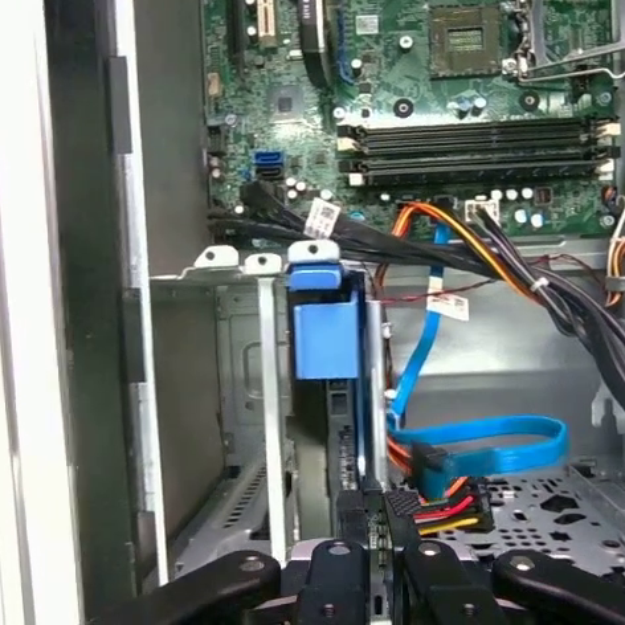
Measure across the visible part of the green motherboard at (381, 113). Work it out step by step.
Real span ≈ 24.4 cm
Edge pixels: (207, 113), (613, 113)
Apparent span = 613 - 207 = 406 px
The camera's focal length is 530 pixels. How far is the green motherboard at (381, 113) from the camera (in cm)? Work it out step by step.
Distance = focal length × real span / apparent span = 530 × 24.4 / 406 = 31.9 cm
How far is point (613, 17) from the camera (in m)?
0.30
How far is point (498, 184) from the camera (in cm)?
31.0
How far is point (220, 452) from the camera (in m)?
0.33
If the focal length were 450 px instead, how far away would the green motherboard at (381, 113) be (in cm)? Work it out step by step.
Distance = focal length × real span / apparent span = 450 × 24.4 / 406 = 27.0 cm
